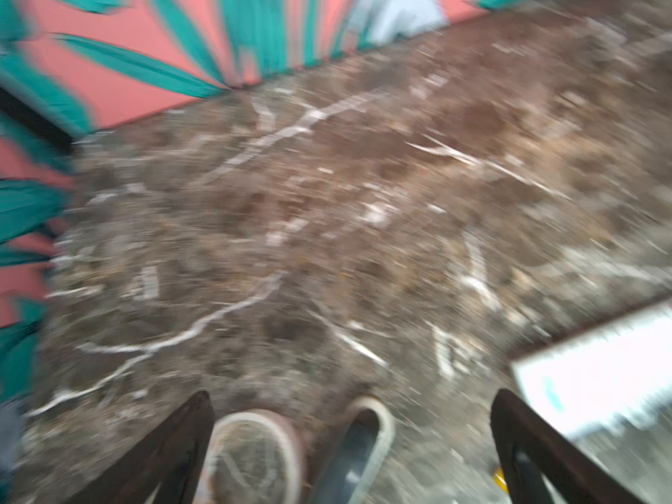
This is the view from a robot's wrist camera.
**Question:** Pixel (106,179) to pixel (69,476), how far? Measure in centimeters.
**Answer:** It comes to 32.2 cm.

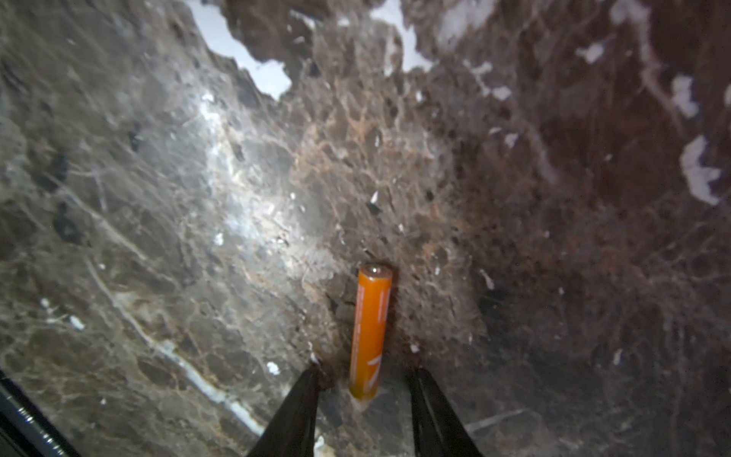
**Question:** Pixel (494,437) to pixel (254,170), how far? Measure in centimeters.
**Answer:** It comes to 13.0 cm.

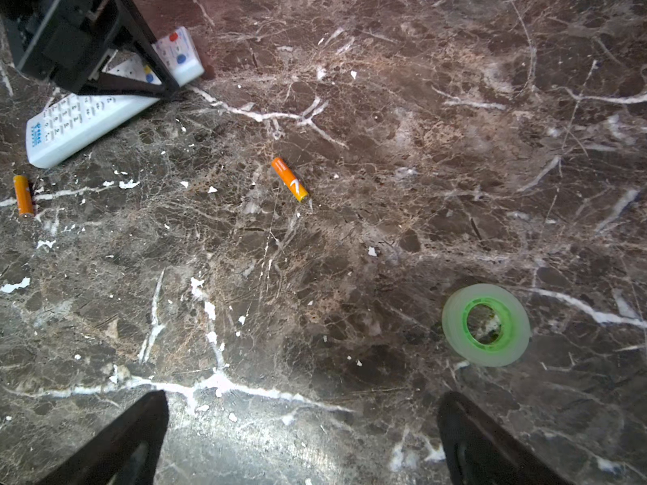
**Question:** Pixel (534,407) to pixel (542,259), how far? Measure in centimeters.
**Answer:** It comes to 9.5 cm.

